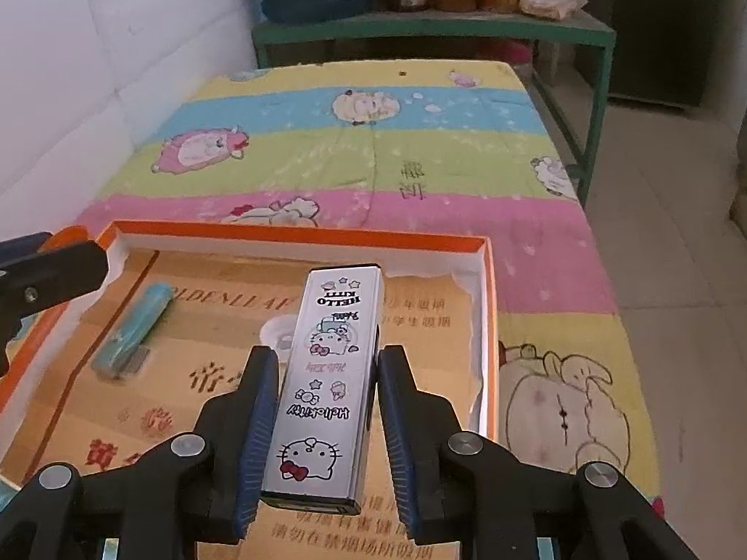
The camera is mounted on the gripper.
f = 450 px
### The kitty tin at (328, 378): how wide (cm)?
2.4 cm

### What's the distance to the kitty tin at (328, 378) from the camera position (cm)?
11.6 cm

